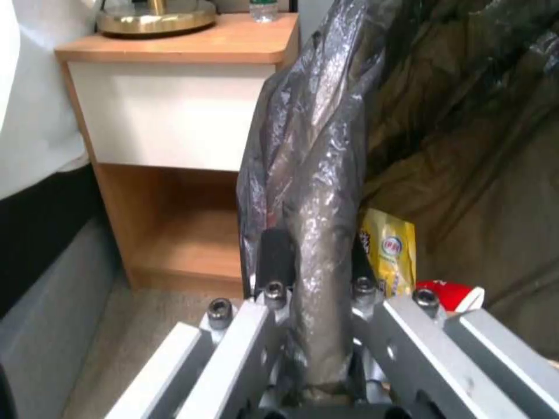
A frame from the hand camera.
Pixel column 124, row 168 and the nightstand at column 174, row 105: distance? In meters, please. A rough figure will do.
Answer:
0.24 m or so.
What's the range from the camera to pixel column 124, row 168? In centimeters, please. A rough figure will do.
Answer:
62 cm or so.
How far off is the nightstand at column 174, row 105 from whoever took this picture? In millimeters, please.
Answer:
It's roughly 463 mm from the lens.
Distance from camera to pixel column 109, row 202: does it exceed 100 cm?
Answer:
No
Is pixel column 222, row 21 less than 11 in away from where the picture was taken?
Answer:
No
